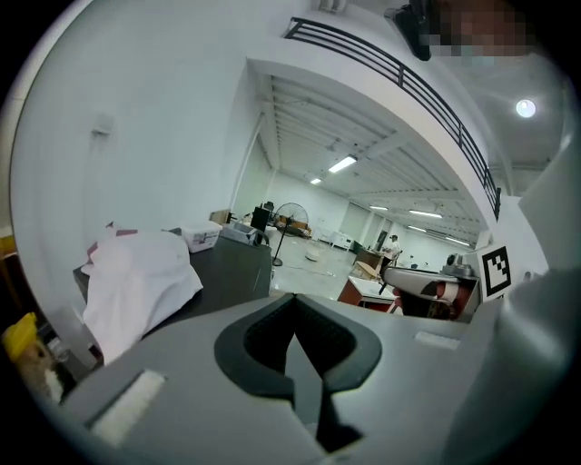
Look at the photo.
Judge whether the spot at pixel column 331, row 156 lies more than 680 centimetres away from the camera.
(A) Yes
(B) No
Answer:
(B)
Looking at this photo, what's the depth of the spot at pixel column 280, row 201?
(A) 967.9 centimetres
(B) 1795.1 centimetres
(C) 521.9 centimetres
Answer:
(C)
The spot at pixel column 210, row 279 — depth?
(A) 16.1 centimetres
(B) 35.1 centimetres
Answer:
(B)
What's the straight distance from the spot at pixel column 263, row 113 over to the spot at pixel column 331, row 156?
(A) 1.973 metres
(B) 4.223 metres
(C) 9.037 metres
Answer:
(A)
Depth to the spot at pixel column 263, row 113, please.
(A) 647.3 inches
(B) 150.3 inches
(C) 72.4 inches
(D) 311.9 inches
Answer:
(C)
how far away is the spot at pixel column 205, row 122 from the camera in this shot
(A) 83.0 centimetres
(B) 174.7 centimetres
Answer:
(A)
